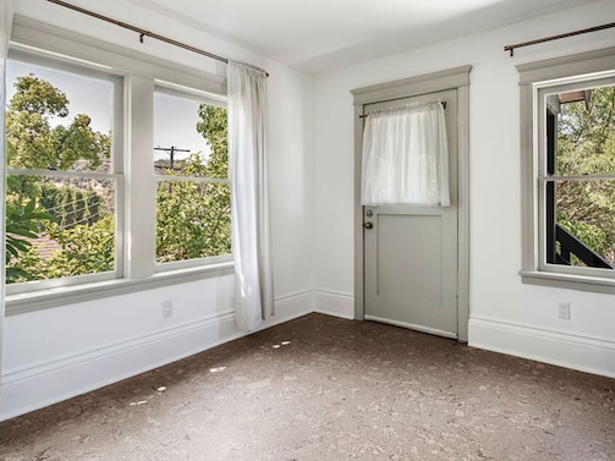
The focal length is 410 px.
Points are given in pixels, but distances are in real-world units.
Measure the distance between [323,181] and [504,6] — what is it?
2259mm

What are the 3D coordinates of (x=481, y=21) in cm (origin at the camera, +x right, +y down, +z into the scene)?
(134, -161, 307)

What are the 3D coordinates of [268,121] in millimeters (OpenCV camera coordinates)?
(-358, -1020, 3889)

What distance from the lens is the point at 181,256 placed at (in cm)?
343

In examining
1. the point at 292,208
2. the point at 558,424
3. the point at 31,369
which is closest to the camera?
the point at 558,424

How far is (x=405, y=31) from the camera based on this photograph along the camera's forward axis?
10.8 ft

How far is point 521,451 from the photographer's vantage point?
6.07 feet

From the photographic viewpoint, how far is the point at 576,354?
2.78 metres

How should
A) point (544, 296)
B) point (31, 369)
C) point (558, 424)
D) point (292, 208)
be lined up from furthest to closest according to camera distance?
point (292, 208) → point (544, 296) → point (31, 369) → point (558, 424)

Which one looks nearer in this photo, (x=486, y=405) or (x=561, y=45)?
(x=486, y=405)

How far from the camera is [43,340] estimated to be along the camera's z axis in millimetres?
2579

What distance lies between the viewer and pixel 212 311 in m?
3.50

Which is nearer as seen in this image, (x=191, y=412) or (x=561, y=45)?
(x=191, y=412)

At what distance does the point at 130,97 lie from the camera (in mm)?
2995

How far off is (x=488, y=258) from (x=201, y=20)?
294 centimetres

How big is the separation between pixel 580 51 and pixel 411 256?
2.03 meters

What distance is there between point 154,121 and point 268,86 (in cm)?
122

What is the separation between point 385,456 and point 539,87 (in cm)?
282

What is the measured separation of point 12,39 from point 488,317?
370cm

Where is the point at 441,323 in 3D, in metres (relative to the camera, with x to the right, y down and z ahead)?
(1.21, 0.83, 3.53)

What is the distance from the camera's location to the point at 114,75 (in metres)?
2.98

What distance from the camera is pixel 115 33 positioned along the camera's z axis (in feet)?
9.45
